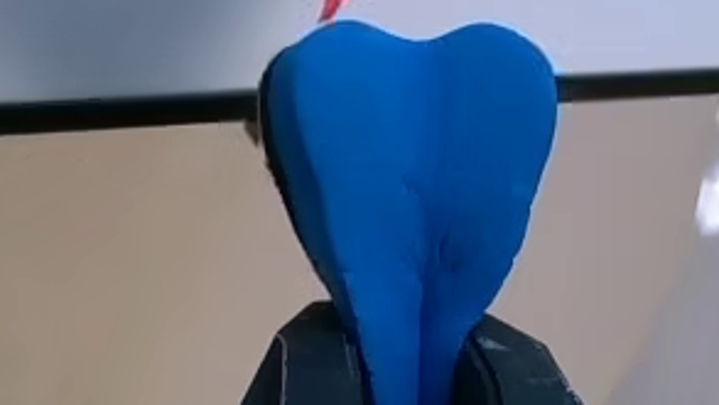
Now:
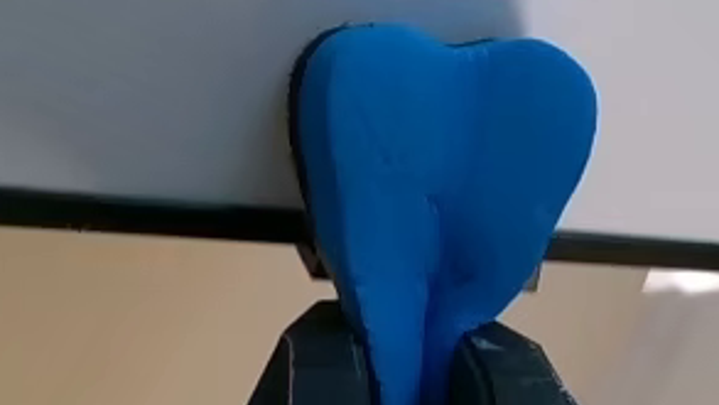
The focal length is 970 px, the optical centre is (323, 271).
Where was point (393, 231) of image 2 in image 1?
moved
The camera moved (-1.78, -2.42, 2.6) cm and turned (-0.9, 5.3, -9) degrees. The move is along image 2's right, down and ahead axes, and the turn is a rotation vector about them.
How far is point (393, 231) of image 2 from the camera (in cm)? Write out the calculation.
In image 1: it moved, so can't triangulate
Depth by eye: about 11.1 cm
